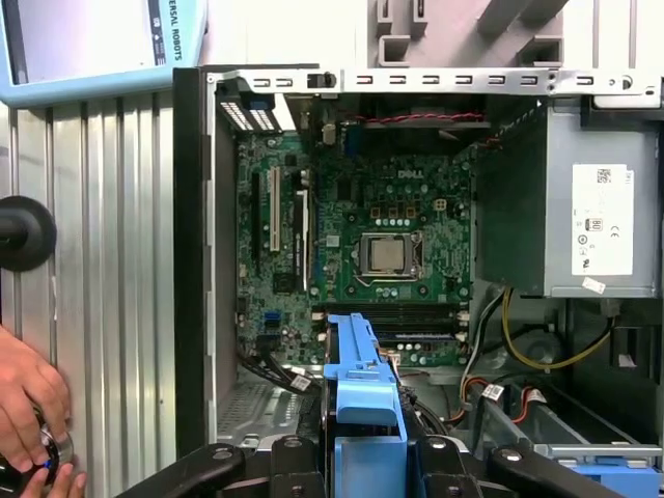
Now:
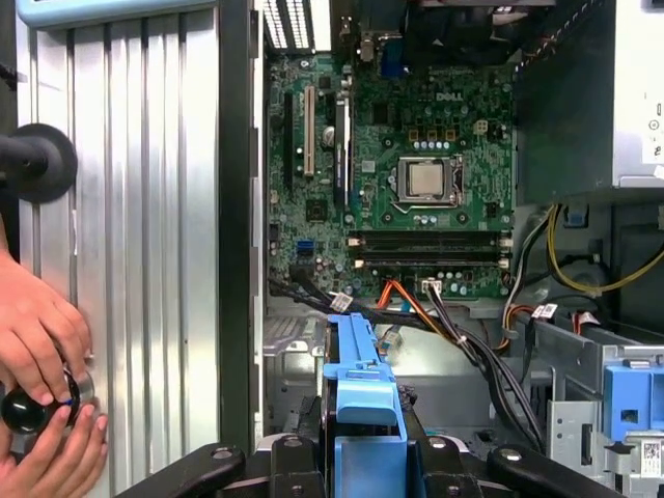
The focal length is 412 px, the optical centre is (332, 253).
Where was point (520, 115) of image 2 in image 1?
[479, 191]
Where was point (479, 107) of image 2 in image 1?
[439, 184]
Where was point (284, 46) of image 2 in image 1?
[250, 127]
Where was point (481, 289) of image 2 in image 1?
[441, 358]
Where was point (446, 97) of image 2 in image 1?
[407, 174]
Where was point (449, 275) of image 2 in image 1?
[409, 346]
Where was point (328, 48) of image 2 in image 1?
[293, 128]
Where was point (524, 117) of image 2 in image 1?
[482, 194]
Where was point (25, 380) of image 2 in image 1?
[5, 448]
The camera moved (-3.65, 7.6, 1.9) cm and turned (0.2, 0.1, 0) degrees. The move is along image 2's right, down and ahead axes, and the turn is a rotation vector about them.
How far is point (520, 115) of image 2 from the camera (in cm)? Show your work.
Match in image 1: (479, 191)
Lens distortion: small
Corrected for the turn = (479, 191) rotated by (-0.2, -0.1, 0) degrees = (478, 193)
Shift in y = 193 - 115 = 78 px
Pixels from centre = 193 - 253 = -60 px
Depth = (focal length · move down - pixels from centre · move ahead) / shift = (412 · 7.6 - (-60) · 1.9) / 78 = (3131.2 - (-114)) / 78 = 3245.2 / 78 = 41.6 cm
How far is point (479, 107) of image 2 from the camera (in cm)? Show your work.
Match in image 1: (439, 184)
Lens distortion: small
Corrected for the turn = (439, 184) rotated by (-0.2, -0.1, 0) degrees = (438, 186)
Shift in y = 186 - 107 = 79 px
Pixels from centre = 186 - 253 = -67 px
Depth = (focal length · move down - pixels from centre · move ahead) / shift = (412 · 7.6 - (-67) · 1.9) / 79 = (3131.2 - (-127.3)) / 79 = 3258.5 / 79 = 41.2 cm
